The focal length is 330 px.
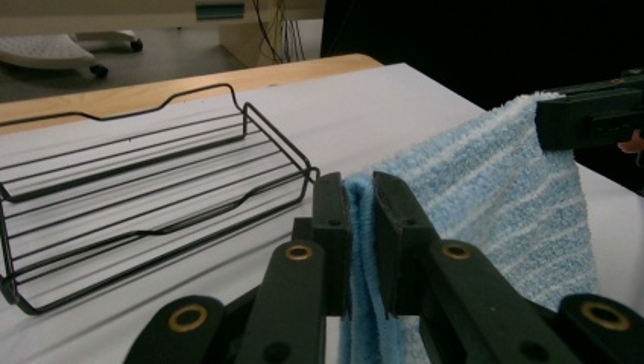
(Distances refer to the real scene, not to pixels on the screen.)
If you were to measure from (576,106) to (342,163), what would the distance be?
0.23 meters

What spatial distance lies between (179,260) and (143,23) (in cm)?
129.5

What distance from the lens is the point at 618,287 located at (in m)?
0.28

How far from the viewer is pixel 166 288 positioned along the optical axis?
0.22 metres

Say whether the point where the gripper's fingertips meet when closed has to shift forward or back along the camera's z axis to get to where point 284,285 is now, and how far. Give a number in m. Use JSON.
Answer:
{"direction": "back", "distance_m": 0.052}

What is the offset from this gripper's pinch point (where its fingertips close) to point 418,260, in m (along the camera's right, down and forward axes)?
(0.011, 0.011, -0.038)

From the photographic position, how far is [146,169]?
11.57 inches

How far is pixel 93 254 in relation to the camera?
0.739 ft

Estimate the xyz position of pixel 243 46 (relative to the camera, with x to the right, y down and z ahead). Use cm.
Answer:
(-41.9, -73.5, 178.0)

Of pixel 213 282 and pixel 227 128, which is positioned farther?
pixel 227 128

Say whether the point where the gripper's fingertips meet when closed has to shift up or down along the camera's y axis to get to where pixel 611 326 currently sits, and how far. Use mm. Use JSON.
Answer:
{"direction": "down", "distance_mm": 16}

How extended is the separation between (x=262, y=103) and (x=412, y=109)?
21.3 cm

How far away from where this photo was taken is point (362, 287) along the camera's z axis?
90 millimetres

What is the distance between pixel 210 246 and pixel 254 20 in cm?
146.3

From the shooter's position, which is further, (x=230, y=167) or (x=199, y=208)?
(x=230, y=167)

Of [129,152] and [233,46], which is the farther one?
[233,46]

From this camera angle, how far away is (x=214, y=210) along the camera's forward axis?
0.894 feet

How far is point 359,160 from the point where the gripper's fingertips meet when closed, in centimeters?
25.0

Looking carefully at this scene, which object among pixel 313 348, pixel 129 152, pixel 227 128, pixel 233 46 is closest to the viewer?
pixel 313 348

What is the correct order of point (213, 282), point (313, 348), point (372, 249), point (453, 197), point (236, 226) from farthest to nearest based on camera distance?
1. point (236, 226)
2. point (213, 282)
3. point (453, 197)
4. point (372, 249)
5. point (313, 348)

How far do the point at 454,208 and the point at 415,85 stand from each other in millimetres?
469

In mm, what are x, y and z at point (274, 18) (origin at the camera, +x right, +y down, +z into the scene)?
(-213, -742, 1493)

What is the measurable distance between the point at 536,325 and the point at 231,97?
1.337 feet

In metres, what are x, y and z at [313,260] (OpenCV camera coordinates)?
(-0.001, 0.016, 0.068)

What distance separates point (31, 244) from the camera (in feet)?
0.73

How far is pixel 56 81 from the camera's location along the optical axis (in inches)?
55.78

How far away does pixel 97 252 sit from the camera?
22.7 cm
